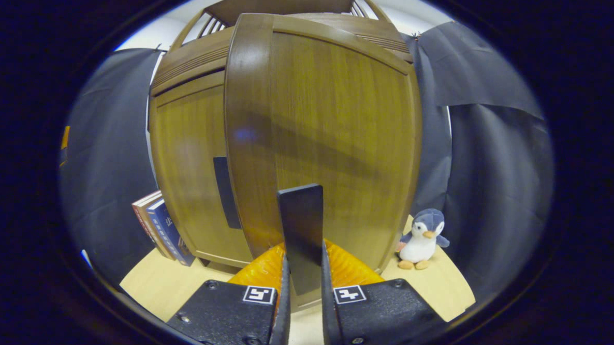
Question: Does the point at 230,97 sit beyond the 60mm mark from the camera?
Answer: Yes.

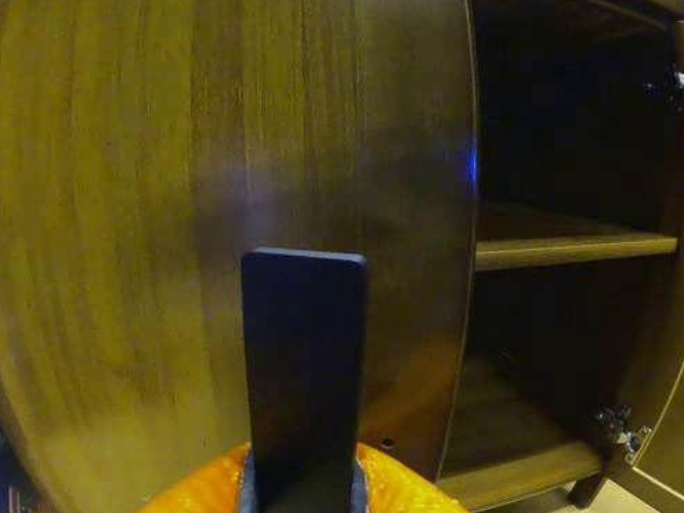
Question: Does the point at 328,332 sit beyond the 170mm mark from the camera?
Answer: No.

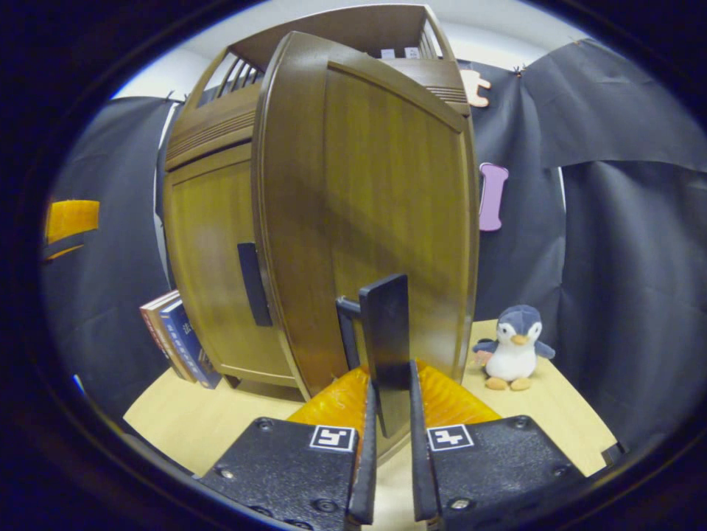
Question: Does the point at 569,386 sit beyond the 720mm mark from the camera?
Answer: No.

